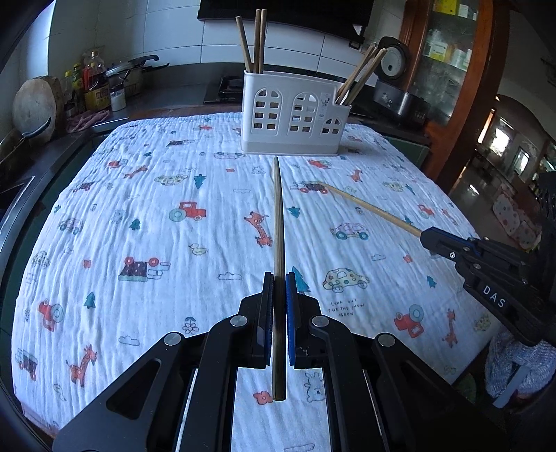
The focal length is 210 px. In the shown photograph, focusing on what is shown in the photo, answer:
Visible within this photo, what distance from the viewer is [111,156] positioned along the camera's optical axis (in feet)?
1.025

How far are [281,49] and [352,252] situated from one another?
116.7cm

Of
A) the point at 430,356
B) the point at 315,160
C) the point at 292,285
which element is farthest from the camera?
the point at 315,160

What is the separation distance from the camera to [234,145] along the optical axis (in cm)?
37.5

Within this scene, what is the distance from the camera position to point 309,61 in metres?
0.949

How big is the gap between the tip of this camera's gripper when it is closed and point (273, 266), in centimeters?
7.6

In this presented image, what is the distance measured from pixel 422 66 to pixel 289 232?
143.4 centimetres

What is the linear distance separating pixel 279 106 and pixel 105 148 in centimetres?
38.9

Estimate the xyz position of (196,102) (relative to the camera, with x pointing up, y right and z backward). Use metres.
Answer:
(0.435, -0.299, -0.629)

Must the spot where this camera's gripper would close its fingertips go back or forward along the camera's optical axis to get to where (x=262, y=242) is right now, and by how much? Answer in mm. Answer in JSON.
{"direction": "forward", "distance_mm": 95}

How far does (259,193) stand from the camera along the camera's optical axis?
279mm

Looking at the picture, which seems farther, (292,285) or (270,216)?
(270,216)

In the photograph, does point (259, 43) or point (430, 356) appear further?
point (259, 43)

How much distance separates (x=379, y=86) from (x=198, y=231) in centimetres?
118.3

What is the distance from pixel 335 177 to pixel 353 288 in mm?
198

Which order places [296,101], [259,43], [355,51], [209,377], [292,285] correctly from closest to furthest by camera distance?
1. [209,377]
2. [292,285]
3. [259,43]
4. [296,101]
5. [355,51]

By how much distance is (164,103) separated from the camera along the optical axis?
60.5 cm

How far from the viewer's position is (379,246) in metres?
0.244

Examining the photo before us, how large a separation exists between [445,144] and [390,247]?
1.031m

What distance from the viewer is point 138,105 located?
59.5 centimetres

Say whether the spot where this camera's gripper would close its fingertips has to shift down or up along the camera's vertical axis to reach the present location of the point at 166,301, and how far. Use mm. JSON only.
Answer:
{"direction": "down", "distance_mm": 33}

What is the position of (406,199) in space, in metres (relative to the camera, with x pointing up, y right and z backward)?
(0.046, 0.226, -0.336)

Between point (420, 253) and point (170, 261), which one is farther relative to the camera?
point (420, 253)

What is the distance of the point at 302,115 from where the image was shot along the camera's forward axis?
12.70 inches

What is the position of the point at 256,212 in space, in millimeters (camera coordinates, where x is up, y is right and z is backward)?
(14, -28, -253)

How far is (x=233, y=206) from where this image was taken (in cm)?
25.6

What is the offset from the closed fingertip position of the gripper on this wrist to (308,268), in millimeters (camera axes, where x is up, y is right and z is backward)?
(-9, 28, -79)
